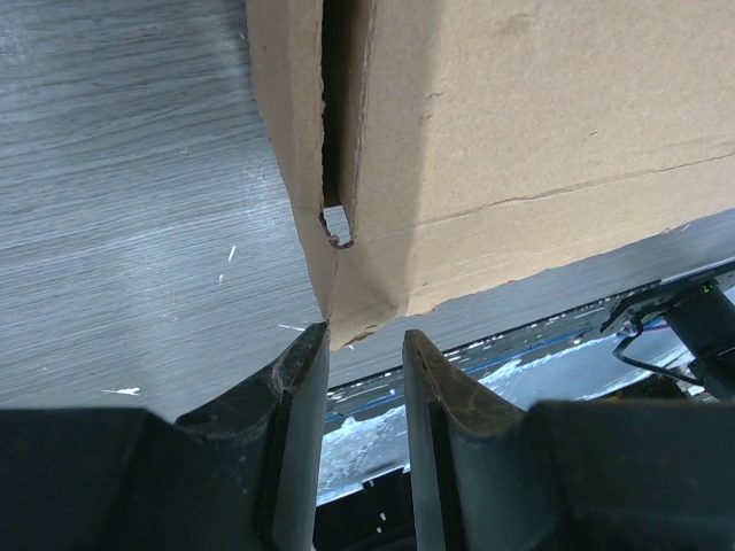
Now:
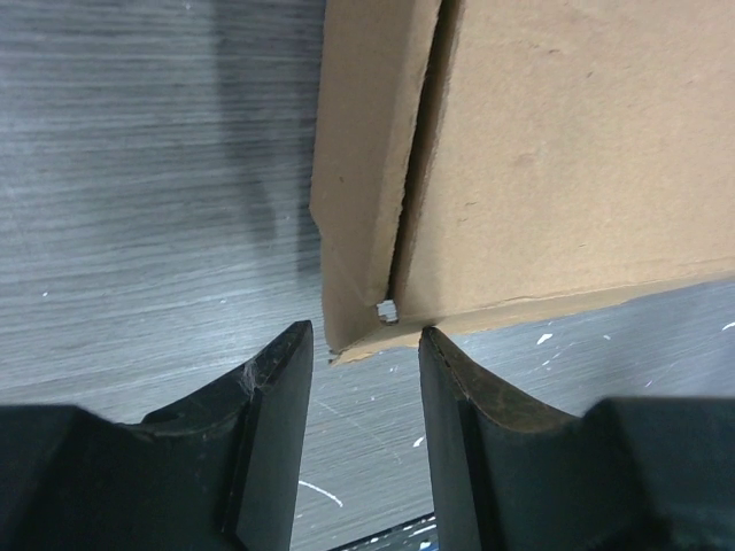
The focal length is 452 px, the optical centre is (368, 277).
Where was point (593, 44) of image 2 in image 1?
out of view
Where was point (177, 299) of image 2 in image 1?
[125, 151]
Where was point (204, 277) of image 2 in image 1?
[152, 122]
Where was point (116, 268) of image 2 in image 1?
[34, 115]
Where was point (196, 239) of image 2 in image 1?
[127, 72]
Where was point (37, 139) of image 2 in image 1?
out of view
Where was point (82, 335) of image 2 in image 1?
[25, 198]
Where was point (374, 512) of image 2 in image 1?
[386, 352]
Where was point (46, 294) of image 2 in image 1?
out of view
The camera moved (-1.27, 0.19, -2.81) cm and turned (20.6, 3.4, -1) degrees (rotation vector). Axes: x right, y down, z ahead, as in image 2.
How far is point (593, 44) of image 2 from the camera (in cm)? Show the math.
In image 1: out of view, so can't triangulate
Depth: about 10.5 cm
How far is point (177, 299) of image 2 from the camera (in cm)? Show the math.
In image 1: (125, 151)
Lens distortion: small
With the camera's turn undone = (125, 151) rotated by (-20.6, -3.4, 1) degrees = (99, 311)
Disparity in x = 99 - 177 = -78 px
Pixels from centre = 99 - 368 = -269 px
Depth = (focal length * move right - pixels from centre * move ahead) / disparity = (452 * (-1.27) - (-269) * (-2.81)) / (-78) = (-574.04 - 755.89) / (-78) = -1329.93 / (-78) = 17.1 cm
